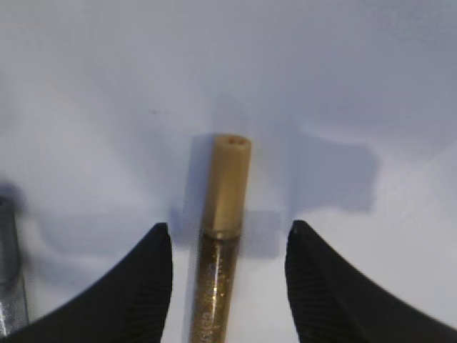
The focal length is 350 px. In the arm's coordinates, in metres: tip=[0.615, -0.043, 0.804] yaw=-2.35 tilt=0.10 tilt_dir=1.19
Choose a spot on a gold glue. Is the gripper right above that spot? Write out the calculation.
Gold glue: at (223, 236)
Where the gripper would land: (226, 231)
Gap right in the picture ≈ -0.001 m
Gap up in the picture ≈ 0.002 m
Picture right, in the arm's axes = (cos(yaw), sin(yaw)) = (cos(-2.35), sin(-2.35)) = (-0.703, -0.711)
Picture up, in the arm's axes = (-sin(yaw), cos(yaw)) = (0.711, -0.703)
Move = gap right × picture right + gap up × picture up = -0.001 × (-0.703, -0.711) + 0.002 × (0.711, -0.703) = (0.002, -0.001) m
Goal = tip + move = (0.615, -0.043) + (0.002, -0.001) = (0.617, -0.044) m
Distance to move = √(0.002² + (-0.001)²) = 0.002 m
Lined up (within 0.02 m)? 0.002 < 0.02, so yes
